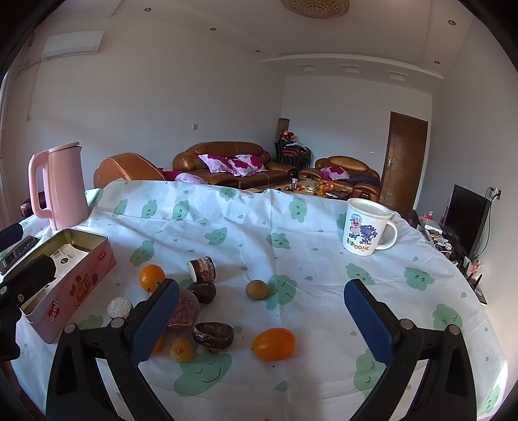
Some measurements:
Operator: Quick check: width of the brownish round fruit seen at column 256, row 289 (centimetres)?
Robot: 2.8 cm
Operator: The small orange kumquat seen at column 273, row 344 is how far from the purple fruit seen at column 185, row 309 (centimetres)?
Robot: 8.8 cm
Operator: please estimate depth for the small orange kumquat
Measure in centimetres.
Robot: 15.7 cm
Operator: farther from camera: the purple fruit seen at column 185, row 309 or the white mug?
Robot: the white mug
